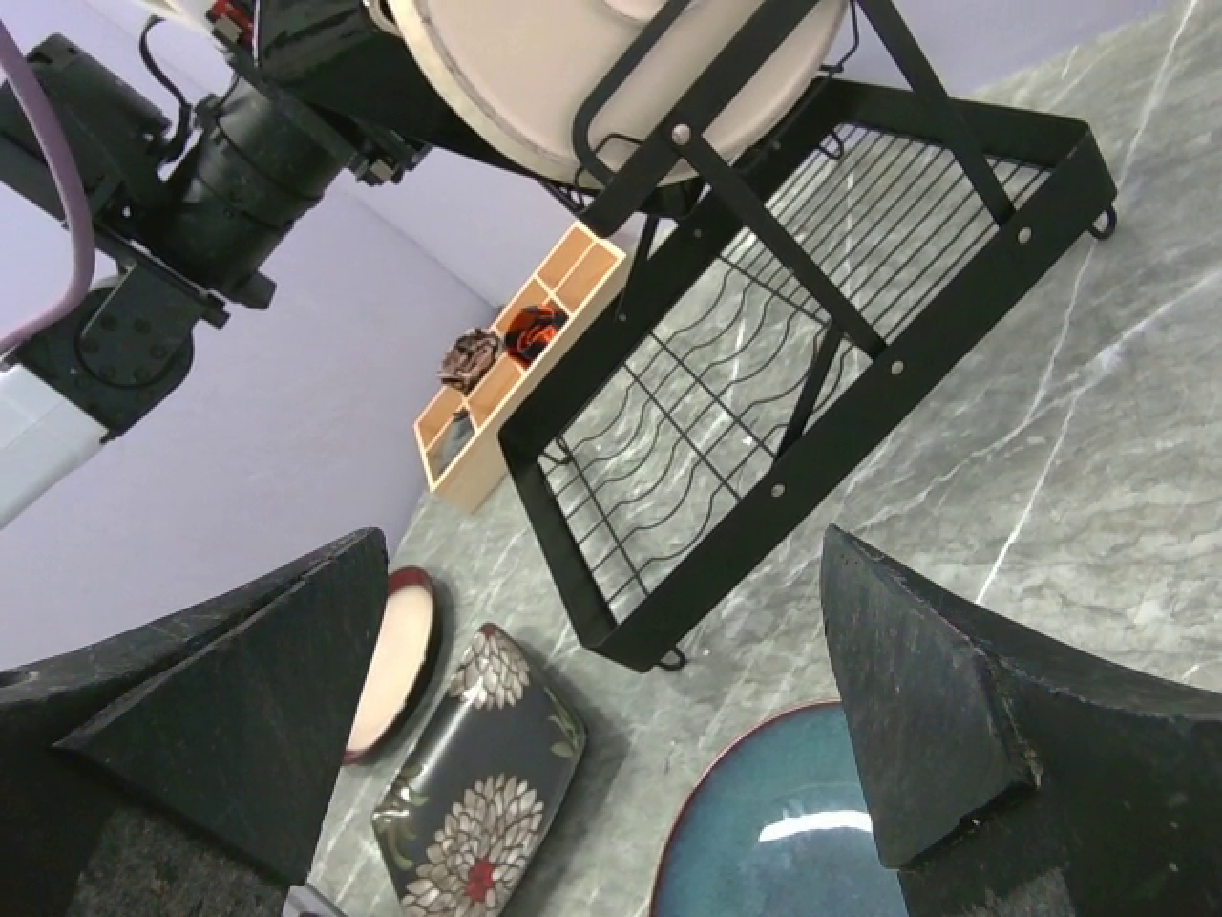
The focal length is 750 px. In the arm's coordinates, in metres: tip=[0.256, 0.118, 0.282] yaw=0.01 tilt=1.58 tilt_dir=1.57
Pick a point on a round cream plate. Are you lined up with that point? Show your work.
Round cream plate: pixel (516, 65)
Where the gripper would land if it went straight down: (1093, 826)
Error right in the image ≈ -0.027 m
Error up in the image ≈ 0.221 m
Image right, in the arm's axes = (cos(yaw), sin(yaw)) = (cos(0.01), sin(0.01)) = (1.000, 0.010)
Image up, in the arm's axes = (-sin(yaw), cos(yaw)) = (-0.010, 1.000)
Move = error right · image right + error up · image up = -0.027 · (1.000, 0.010) + 0.221 · (-0.010, 1.000) = (-0.029, 0.221) m
Goal = tip + move = (0.256, 0.118) + (-0.029, 0.221) = (0.227, 0.339) m
Length of the move = √((-0.029)² + 0.221²) = 0.223 m
Lined up (within 0.02 m)? 0.223 ≥ 0.02, so no
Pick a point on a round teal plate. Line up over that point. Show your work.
Round teal plate: pixel (770, 835)
Where the gripper would land if it went straight down: (1093, 826)
Error right in the image ≈ -0.143 m
Error up in the image ≈ 0.016 m
Image right, in the arm's axes = (cos(yaw), sin(yaw)) = (cos(0.01), sin(0.01)) = (1.000, 0.010)
Image up, in the arm's axes = (-sin(yaw), cos(yaw)) = (-0.010, 1.000)
Move = error right · image right + error up · image up = -0.143 · (1.000, 0.010) + 0.016 · (-0.010, 1.000) = (-0.143, 0.015) m
Goal = tip + move = (0.256, 0.118) + (-0.143, 0.015) = (0.113, 0.133) m
Length of the move = √((-0.143)² + 0.015²) = 0.144 m
Lined up before moving (within 0.02 m)? 0.144 ≥ 0.02, so no
